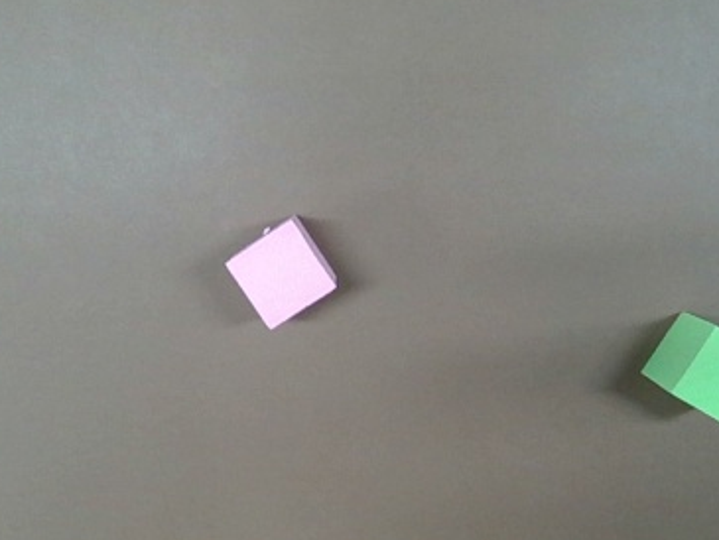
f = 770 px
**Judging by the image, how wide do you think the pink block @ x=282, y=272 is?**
My estimate is 6.5cm.

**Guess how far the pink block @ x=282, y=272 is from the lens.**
It's about 55.9cm away.

